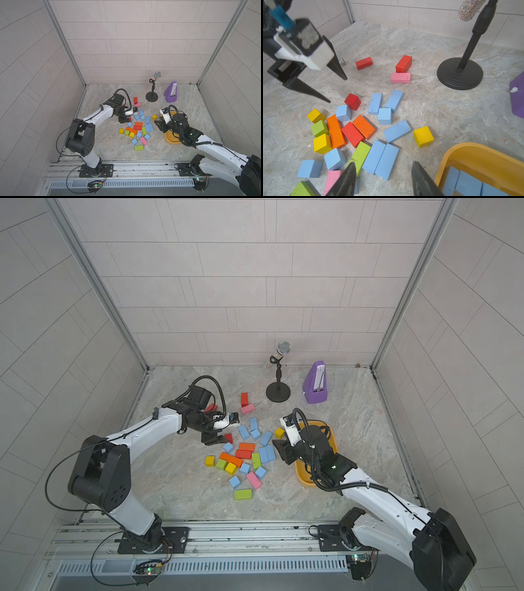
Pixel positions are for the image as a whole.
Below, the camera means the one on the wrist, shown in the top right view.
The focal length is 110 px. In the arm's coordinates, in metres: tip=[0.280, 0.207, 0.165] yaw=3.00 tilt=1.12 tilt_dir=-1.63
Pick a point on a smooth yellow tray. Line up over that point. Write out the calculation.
Smooth yellow tray: at (469, 145)
Going straight down, the gripper lands at: (397, 181)
Gap right in the picture ≈ 0.120 m
Gap up in the picture ≈ 0.038 m
Picture right, in the arm's axes = (cos(yaw), sin(yaw)) = (cos(3.00), sin(3.00)) = (-0.990, 0.141)
Picture up, in the arm's axes = (-sin(yaw), cos(yaw)) = (-0.141, -0.990)
Move = gap right × picture right + gap up × picture up = 0.120 × (-0.990, 0.141) + 0.038 × (-0.141, -0.990) = (-0.124, -0.021) m
Goal = tip + move = (0.280, 0.207) + (-0.124, -0.021) = (0.156, 0.186) m
Distance to move = √((-0.124)² + (-0.021)²) = 0.126 m
Lined up before moving (within 0.02 m)? 0.126 ≥ 0.02, so no
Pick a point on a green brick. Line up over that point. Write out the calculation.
Green brick: at (359, 158)
Going straight down, the gripper lands at: (397, 181)
Gap right in the picture ≈ -0.078 m
Gap up in the picture ≈ 0.039 m
Picture right, in the arm's axes = (cos(yaw), sin(yaw)) = (cos(3.00), sin(3.00)) = (-0.990, 0.141)
Picture up, in the arm's axes = (-sin(yaw), cos(yaw)) = (-0.141, -0.990)
Move = gap right × picture right + gap up × picture up = -0.078 × (-0.990, 0.141) + 0.039 × (-0.141, -0.990) = (0.072, -0.050) m
Goal = tip + move = (0.280, 0.207) + (0.072, -0.050) = (0.352, 0.157) m
Distance to move = √(0.072² + (-0.050)²) = 0.088 m
Lined up before moving (within 0.02 m)? 0.088 ≥ 0.02, so no
